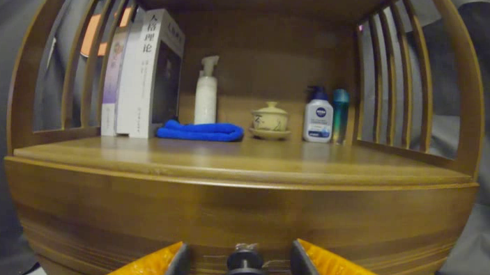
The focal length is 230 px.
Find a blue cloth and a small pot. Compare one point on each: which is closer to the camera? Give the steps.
Blue cloth: at (221, 131), depth ≈ 35.8 cm
Small pot: at (270, 118), depth ≈ 40.8 cm
Comparison: 35.8 < 40.8
Closer to the camera: blue cloth
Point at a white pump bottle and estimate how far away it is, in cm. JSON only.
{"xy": [205, 93], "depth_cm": 43.4}
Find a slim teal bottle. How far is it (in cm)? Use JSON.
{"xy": [341, 97], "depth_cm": 44.5}
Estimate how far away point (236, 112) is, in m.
0.486
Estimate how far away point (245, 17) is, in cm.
44.6
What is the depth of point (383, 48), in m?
0.339
